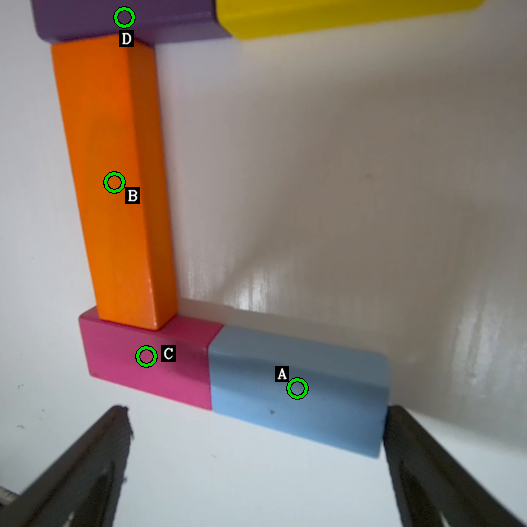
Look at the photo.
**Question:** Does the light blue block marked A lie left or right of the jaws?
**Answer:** right

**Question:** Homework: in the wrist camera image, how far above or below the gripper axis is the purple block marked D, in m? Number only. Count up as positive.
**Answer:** +0.107

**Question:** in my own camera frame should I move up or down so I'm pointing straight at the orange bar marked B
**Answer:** up

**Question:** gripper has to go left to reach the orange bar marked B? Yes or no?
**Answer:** Yes.

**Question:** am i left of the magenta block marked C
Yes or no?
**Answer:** No.

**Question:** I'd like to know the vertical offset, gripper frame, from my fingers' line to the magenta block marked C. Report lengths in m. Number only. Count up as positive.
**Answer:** +0.005

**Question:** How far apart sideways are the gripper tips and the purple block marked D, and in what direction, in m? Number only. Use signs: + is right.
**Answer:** -0.036

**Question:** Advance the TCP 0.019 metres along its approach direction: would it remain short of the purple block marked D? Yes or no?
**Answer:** Yes.

